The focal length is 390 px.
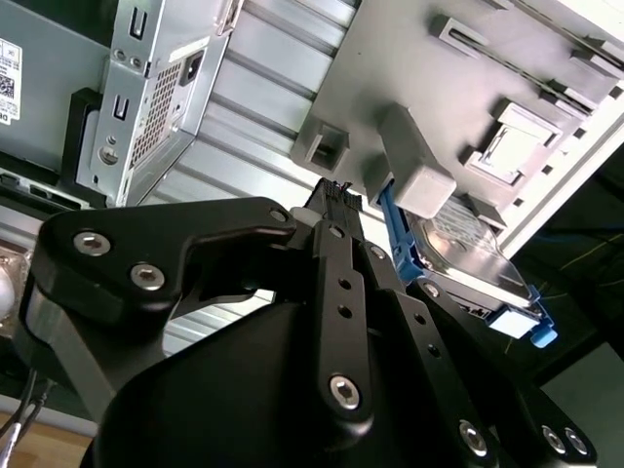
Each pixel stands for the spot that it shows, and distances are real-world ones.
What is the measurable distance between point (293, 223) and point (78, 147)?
13.6 centimetres

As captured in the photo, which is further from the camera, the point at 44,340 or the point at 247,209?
the point at 247,209

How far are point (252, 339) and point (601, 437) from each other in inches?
75.23

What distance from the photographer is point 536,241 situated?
133.7 cm

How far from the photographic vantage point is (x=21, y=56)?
0.583 ft

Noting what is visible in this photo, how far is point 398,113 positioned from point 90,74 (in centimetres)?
22.4

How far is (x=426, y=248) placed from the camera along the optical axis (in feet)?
0.83

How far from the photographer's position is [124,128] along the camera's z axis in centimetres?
18.0

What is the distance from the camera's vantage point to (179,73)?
268mm

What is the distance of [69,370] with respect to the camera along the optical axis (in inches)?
2.78

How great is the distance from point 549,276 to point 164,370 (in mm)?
1586

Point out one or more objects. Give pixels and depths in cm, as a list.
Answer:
- holder [418,176]: 21.7 cm
- grey fixture [390,59]: 31.3 cm
- computer case [146,97]: 17.6 cm
- blue-railed disk [473,260]: 26.9 cm
- ribbed metal table [263,88]: 33.3 cm

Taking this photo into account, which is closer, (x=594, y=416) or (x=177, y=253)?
(x=177, y=253)

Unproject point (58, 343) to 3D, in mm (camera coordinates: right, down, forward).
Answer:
(-48, 21, 73)

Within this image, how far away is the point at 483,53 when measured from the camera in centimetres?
28.8

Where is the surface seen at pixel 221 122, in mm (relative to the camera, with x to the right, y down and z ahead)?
(-81, -100, 351)

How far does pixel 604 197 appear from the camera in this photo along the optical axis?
48.79 inches

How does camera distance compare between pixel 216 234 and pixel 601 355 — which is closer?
pixel 216 234
